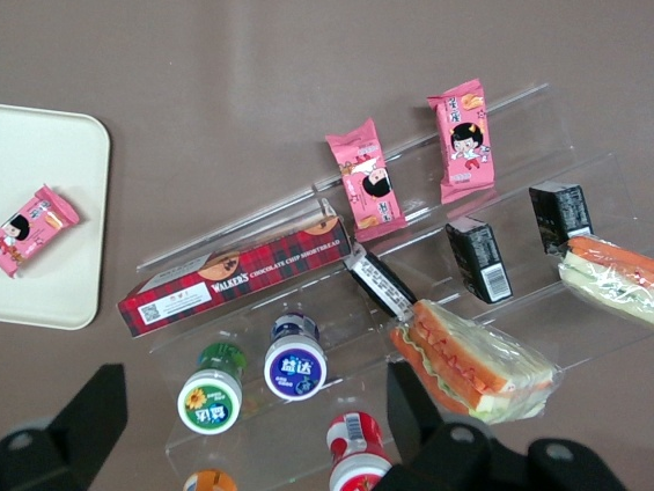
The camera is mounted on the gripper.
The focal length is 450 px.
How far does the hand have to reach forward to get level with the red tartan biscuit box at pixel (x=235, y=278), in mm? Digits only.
280

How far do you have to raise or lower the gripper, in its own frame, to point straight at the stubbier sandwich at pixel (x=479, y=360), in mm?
70 down

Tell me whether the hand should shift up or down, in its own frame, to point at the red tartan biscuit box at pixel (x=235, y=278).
down

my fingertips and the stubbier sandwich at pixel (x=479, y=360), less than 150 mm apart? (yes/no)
no

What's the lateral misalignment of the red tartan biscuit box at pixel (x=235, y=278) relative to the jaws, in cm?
4.4 to the left

